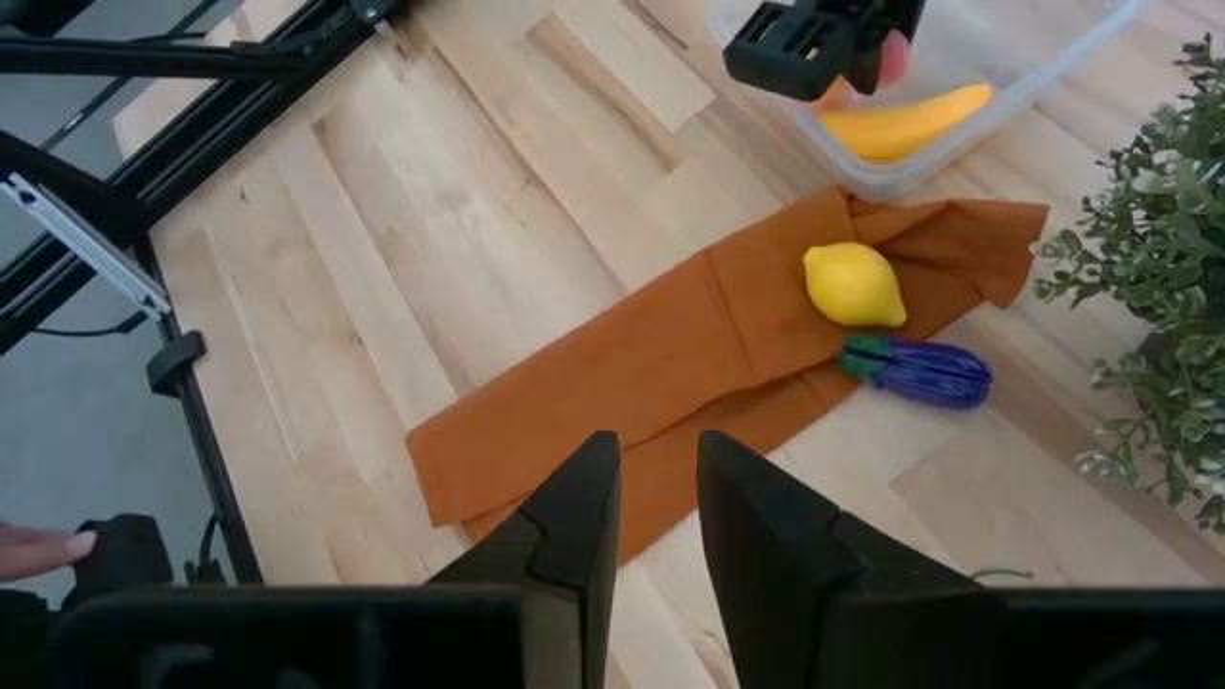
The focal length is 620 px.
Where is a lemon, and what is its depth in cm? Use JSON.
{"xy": [848, 270], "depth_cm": 33.7}
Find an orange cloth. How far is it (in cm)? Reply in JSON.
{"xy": [709, 355], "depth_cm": 37.1}
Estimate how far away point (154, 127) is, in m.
0.651
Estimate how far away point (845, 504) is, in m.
0.338
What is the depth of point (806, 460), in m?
0.351
